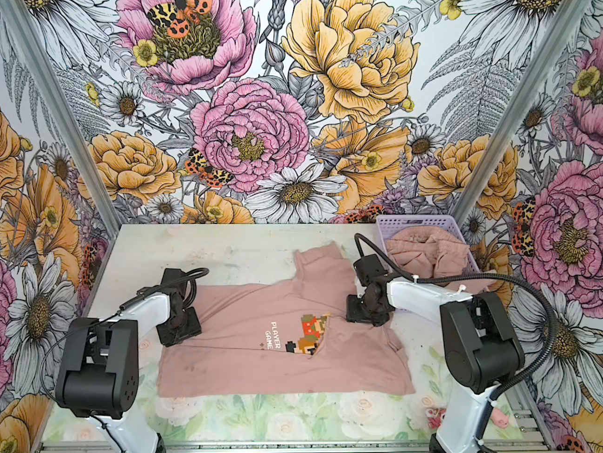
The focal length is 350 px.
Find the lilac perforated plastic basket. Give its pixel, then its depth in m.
(387, 224), 1.180 m
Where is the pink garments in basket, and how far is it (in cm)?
(424, 251), 107.4 cm
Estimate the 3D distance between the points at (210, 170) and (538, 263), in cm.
92.8
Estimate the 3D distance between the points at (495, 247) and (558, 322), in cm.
29.0
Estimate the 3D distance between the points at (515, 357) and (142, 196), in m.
1.084
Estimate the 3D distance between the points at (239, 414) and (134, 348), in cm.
42.5
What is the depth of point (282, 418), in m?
0.836
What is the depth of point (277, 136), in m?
1.017
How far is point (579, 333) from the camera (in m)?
0.775
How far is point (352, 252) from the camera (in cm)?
117.5
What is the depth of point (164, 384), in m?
0.876
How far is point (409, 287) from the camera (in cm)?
67.6
